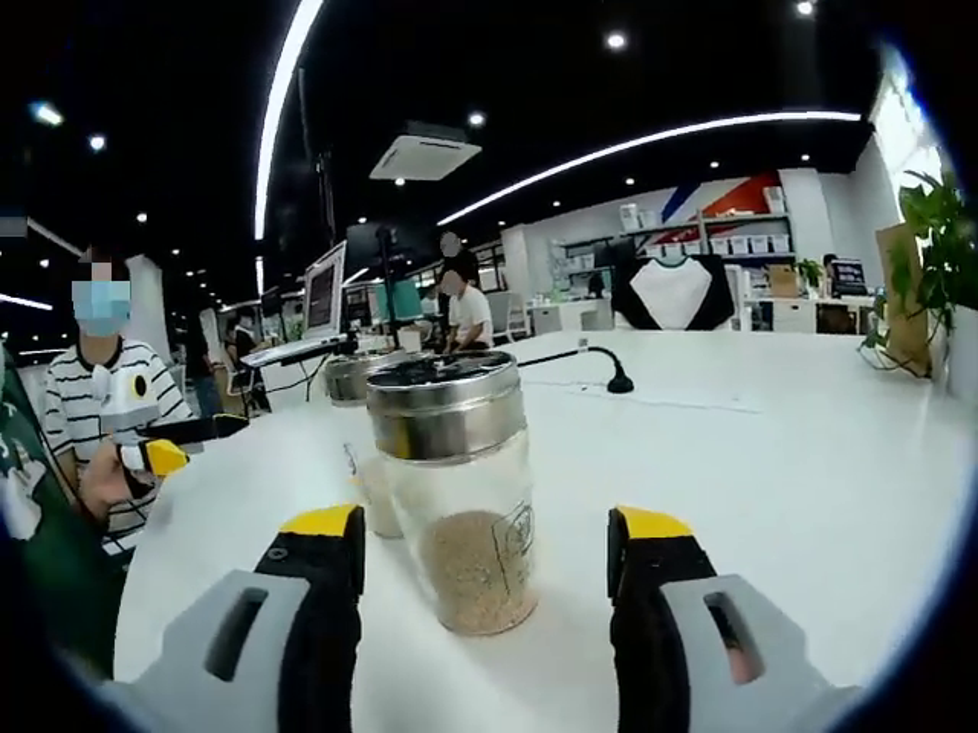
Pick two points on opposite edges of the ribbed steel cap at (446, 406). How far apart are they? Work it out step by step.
Actual span ≈ 4.6 cm
Edge pixels: (372, 417), (520, 396)
Span in the image = √((520 - 372)² + (417 - 396)²) = 149 px
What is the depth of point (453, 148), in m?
2.661
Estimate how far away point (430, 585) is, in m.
0.107
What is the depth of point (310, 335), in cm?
86.3
